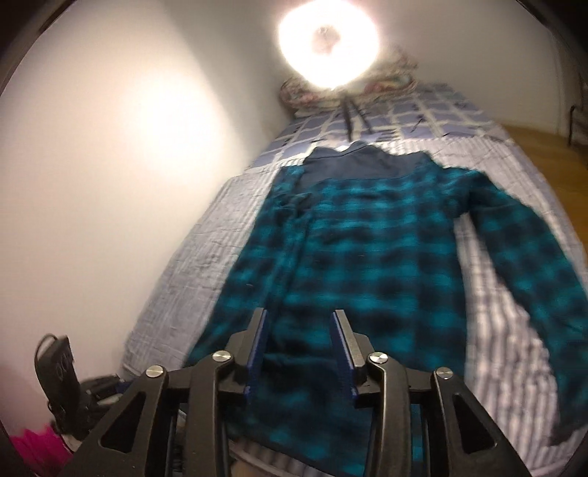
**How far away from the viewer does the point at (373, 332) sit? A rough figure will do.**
~24 cm

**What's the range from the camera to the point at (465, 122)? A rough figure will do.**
~51 cm

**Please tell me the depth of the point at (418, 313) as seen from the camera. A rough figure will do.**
~23 cm

